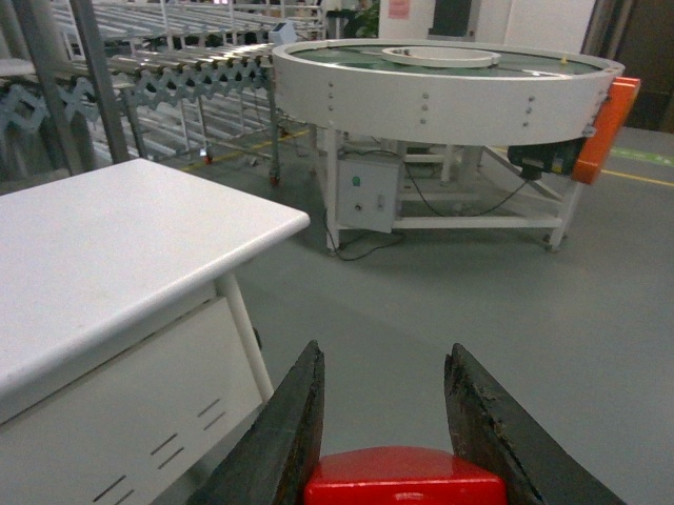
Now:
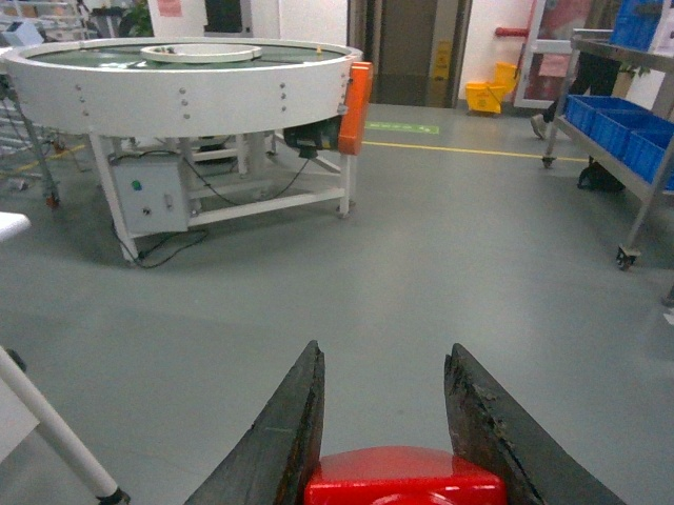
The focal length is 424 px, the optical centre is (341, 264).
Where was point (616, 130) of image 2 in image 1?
out of view
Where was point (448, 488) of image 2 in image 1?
on the gripper
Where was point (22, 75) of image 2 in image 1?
[286, 69]
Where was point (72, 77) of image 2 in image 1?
[327, 74]
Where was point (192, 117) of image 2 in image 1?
[428, 123]
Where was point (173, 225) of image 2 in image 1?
[379, 225]
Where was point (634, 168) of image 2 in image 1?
out of view
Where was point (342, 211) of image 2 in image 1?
[552, 244]
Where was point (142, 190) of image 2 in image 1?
[360, 187]
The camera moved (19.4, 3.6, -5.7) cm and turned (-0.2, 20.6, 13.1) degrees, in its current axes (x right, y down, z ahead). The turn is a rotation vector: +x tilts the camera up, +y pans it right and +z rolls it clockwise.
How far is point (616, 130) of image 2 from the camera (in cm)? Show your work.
In image 1: out of view, so can't triangulate
Depth ≈ 224.6 cm
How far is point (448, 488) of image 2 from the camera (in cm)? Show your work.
In image 1: it moves with the camera, so can't triangulate
Depth ≈ 7.0 cm
